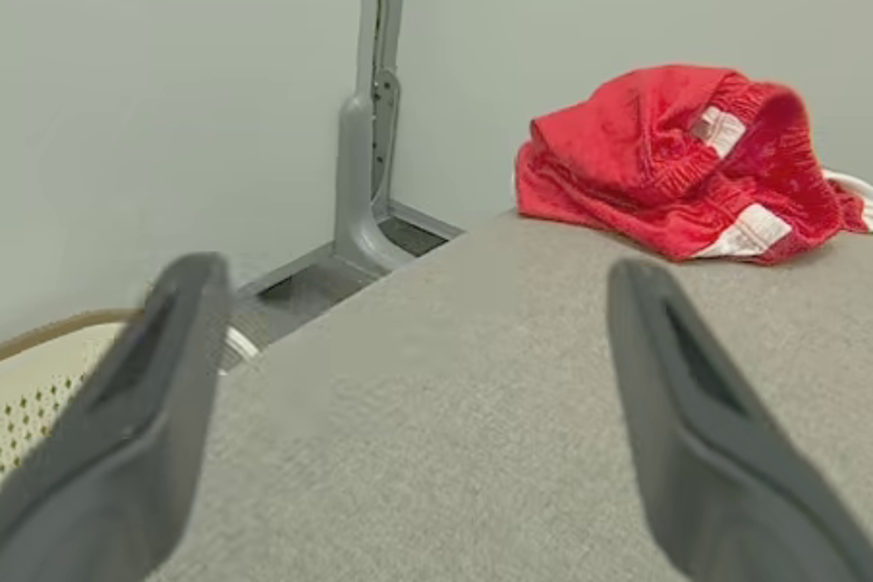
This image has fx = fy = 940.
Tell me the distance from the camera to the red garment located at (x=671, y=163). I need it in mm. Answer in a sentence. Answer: The z-distance from the camera to the red garment located at (x=671, y=163) is 501 mm.
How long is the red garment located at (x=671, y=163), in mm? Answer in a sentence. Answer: The estimate for the length of the red garment located at (x=671, y=163) is 167 mm.
